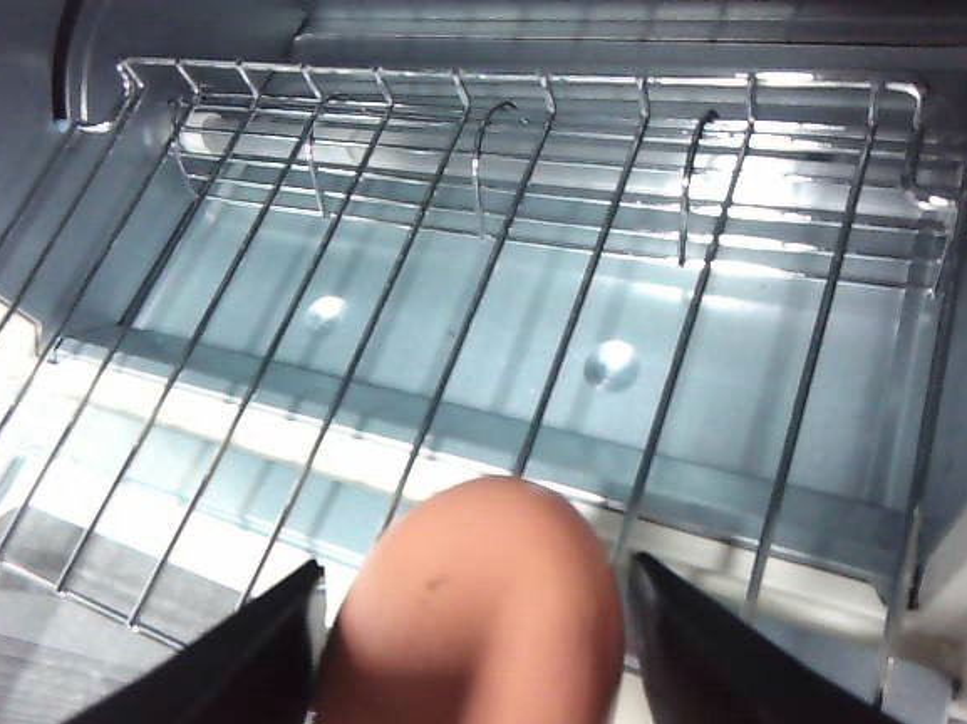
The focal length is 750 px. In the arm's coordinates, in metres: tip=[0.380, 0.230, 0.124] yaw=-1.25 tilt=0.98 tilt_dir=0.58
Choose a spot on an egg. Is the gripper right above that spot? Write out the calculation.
Egg: at (468, 677)
Going straight down, the gripper lands at: (482, 581)
Error right in the image: about 0.006 m
Error up in the image: about -0.019 m
Image right, in the arm's axes = (cos(yaw), sin(yaw)) = (cos(-1.25), sin(-1.25)) = (0.315, -0.949)
Image up, in the arm's axes = (-sin(yaw), cos(yaw)) = (0.949, 0.315)
Move = error right * image right + error up * image up = 0.006 * (0.315, -0.949) + (-0.019) * (0.949, 0.315) = (-0.016, -0.012) m
Goal = tip + move = (0.380, 0.230) + (-0.016, -0.012) = (0.364, 0.218) m
Length of the move = sqrt((-0.016)^2 + (-0.012)^2) = 0.02000 m
Lined up (within 0.02 m)? 0.02000 >= 0.02, so no
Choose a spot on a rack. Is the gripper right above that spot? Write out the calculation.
Rack: at (803, 185)
Going straight down, the gripper lands at: (482, 581)
Error right in the image: about 0.075 m
Error up in the image: about 0.127 m
Image right, in the arm's axes = (cos(yaw), sin(yaw)) = (cos(-1.25), sin(-1.25)) = (0.315, -0.949)
Image up, in the arm's axes = (-sin(yaw), cos(yaw)) = (0.949, 0.315)
Move = error right * image right + error up * image up = 0.075 * (0.315, -0.949) + 0.127 * (0.949, 0.315) = (0.144, -0.031) m
Goal = tip + move = (0.380, 0.230) + (0.144, -0.031) = (0.524, 0.199) m
Length of the move = sqrt(0.144^2 + (-0.031)^2) = 0.147 m
Lined up (within 0.02 m)? 0.147 >= 0.02, so no
